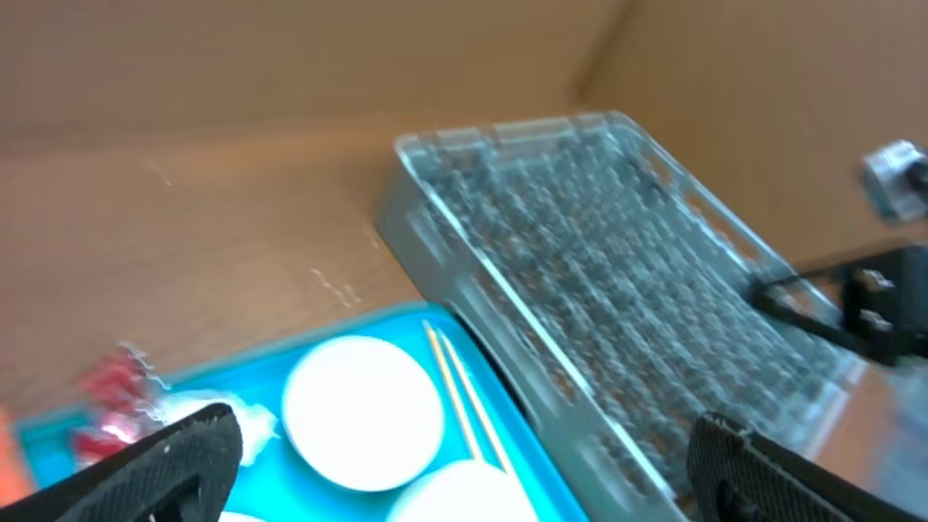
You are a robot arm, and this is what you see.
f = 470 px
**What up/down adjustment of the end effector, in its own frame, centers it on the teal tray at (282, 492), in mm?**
down 244 millimetres

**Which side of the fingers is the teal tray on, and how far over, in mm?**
left 140 millimetres

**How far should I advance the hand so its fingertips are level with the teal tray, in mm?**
173 millimetres

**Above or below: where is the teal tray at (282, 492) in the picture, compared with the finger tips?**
below

